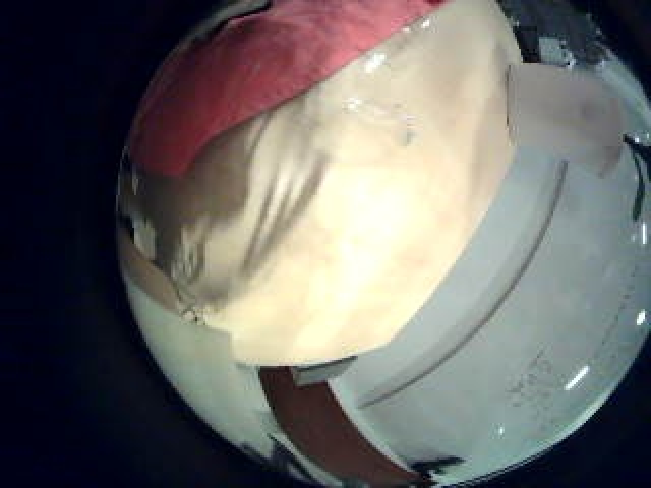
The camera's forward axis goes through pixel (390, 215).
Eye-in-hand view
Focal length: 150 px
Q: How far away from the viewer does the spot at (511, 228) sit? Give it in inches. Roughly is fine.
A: ~23 inches
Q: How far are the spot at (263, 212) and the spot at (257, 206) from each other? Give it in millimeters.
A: ~5 millimeters
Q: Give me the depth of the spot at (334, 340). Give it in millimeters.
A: ~179 millimeters
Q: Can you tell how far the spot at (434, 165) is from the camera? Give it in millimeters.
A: ~140 millimeters
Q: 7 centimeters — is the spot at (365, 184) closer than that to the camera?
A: no
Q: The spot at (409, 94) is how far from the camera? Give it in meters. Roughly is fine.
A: ~0.09 meters
